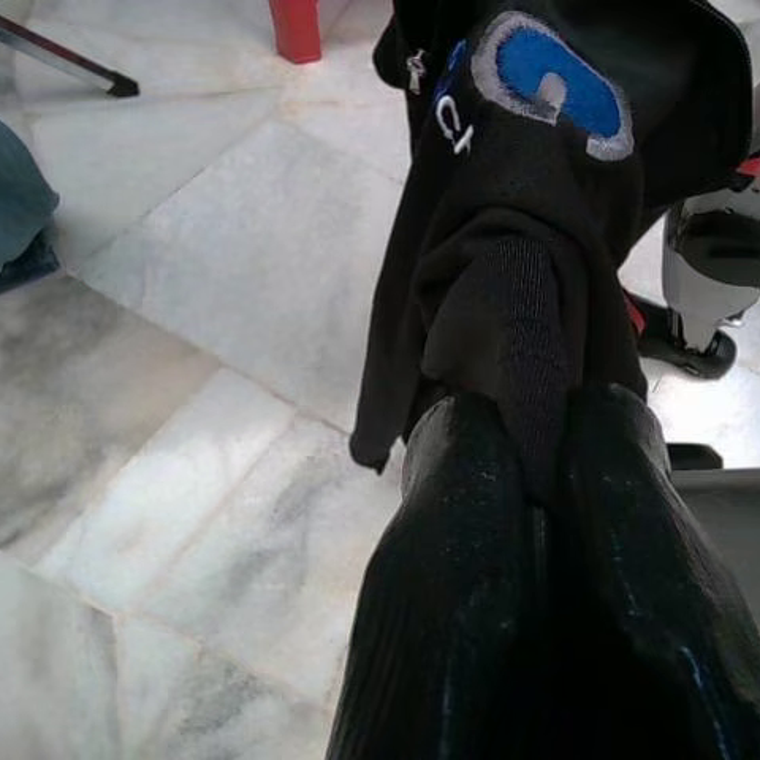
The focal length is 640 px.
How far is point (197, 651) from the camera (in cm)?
66.7
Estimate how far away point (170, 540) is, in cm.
68.7
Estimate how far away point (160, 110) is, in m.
0.82
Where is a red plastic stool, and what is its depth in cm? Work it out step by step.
Location: (298, 30)
Endpoints: (276, 32), (319, 29)
Span in pixels = sqrt((319 - 276)^2 + (32 - 29)^2) = 43 px
Actual span ≈ 5.5 cm
Depth = focal length * actual span / span in pixels = 640 * 5.5 / 43 = 81.9 cm
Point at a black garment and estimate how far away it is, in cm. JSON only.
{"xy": [497, 301], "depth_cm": 9.6}
